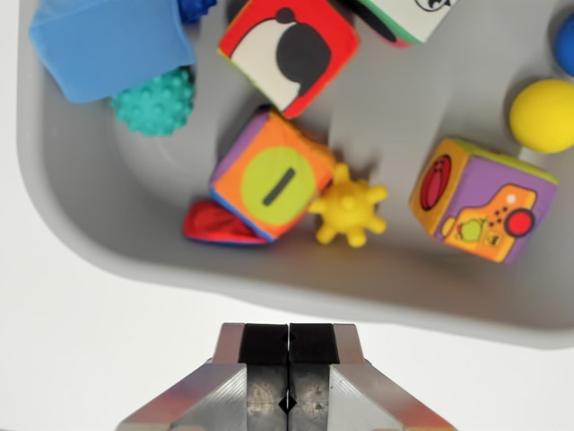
| pixel 288,139 observed depth | 35.8 centimeters |
| Distance (pixel 53,353, the yellow spiky ball at 348,207) | 37.8 centimeters |
| blue cube pixel | 113,43 |
| the teal bumpy ball camera range | 36.2 centimeters |
| pixel of the white cube | 407,17 |
| farther of pixel 119,286 and pixel 428,288 | pixel 119,286 |
